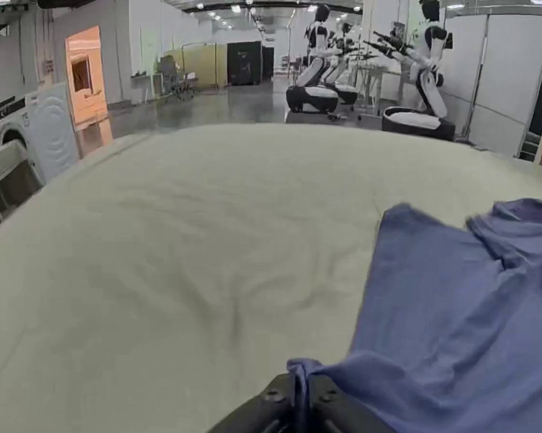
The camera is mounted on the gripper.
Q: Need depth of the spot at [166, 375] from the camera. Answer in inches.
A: Around 7.8 inches.
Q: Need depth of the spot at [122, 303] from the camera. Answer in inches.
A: Around 10.7 inches.
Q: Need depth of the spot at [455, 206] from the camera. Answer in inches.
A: Around 17.8 inches.
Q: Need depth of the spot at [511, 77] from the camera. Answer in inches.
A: Around 74.0 inches.
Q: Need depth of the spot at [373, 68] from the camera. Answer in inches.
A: Around 129.7 inches.
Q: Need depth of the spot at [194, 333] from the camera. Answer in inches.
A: Around 9.4 inches.
